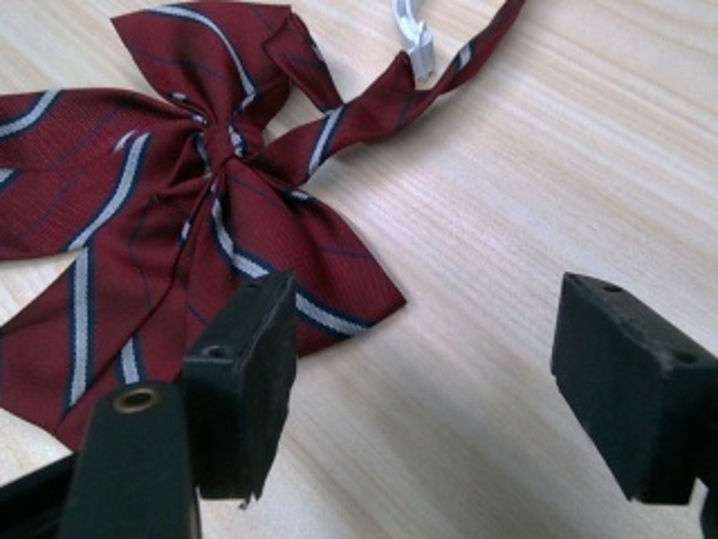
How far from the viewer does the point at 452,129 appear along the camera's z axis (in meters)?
0.15

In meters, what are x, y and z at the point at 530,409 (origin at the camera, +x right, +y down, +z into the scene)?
(0.044, 0.036, 0.122)

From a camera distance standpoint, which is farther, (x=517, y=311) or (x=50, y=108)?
(x=50, y=108)

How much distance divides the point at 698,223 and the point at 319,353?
11.2 centimetres

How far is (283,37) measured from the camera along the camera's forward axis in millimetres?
150

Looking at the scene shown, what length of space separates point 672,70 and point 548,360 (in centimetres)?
10.3

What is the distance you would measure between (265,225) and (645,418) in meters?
0.10

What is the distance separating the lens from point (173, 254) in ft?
0.48

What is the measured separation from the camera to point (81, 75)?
0.18m

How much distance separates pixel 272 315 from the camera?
0.08 m

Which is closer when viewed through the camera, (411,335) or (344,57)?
(411,335)

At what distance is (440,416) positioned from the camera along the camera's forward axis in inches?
4.89

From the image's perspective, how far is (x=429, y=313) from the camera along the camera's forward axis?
0.439 feet

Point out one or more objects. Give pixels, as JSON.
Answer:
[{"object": "bow tie", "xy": [144, 225]}]

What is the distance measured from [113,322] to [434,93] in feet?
0.38

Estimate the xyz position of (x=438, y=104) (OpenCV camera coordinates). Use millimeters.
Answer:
(26, -53, 156)

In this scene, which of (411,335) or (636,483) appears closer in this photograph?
(636,483)

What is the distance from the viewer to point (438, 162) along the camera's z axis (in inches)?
5.86
